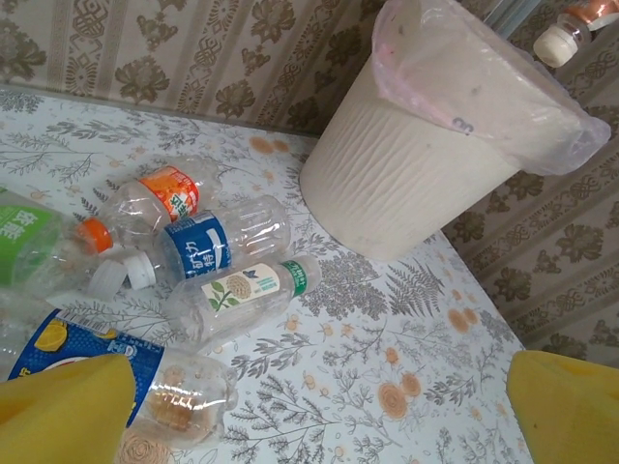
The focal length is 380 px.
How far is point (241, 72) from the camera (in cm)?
55.9
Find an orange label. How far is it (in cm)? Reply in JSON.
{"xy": [160, 192], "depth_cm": 35.8}
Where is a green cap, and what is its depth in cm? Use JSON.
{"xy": [299, 275], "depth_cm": 39.4}
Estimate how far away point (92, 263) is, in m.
0.296
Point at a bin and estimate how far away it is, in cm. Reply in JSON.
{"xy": [407, 184], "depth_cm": 45.2}
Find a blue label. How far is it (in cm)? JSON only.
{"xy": [218, 237], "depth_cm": 34.8}
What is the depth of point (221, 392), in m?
0.273
